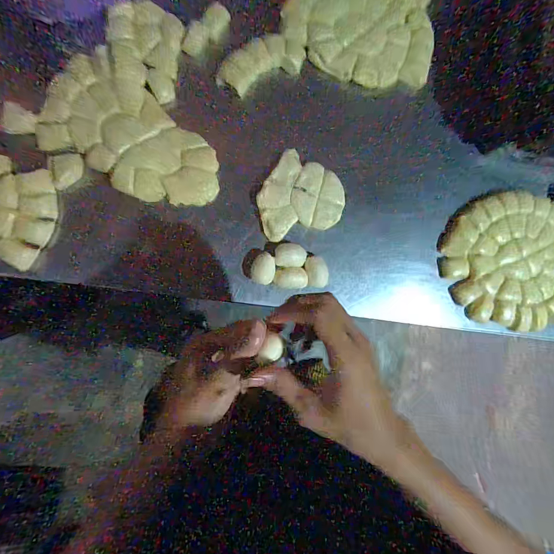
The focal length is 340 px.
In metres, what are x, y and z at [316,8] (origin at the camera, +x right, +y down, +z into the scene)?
(0.059, -0.399, 0.502)

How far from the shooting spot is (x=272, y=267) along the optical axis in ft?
1.57

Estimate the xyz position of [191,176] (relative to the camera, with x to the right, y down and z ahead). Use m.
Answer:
(-0.120, -0.142, 0.479)

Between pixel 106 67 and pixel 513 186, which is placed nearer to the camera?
pixel 106 67

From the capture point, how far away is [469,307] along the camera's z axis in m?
0.54

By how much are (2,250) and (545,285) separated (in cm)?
78.6

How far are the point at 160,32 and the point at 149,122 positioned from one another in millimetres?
132

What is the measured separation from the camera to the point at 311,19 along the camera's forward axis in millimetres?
503

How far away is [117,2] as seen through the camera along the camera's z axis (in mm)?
462

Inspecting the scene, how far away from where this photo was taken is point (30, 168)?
43.7 centimetres

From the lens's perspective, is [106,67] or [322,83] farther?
[322,83]

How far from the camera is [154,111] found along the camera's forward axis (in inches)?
18.53

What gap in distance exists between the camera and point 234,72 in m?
0.49

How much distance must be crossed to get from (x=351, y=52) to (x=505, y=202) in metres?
0.33

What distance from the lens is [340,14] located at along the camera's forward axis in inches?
19.92

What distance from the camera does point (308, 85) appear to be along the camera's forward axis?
51.1 cm

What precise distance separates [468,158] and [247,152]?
33.6 cm

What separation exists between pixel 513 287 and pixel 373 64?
1.353ft

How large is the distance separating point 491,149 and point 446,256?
6.65 inches

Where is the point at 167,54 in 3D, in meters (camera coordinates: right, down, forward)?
(-0.155, -0.313, 0.478)
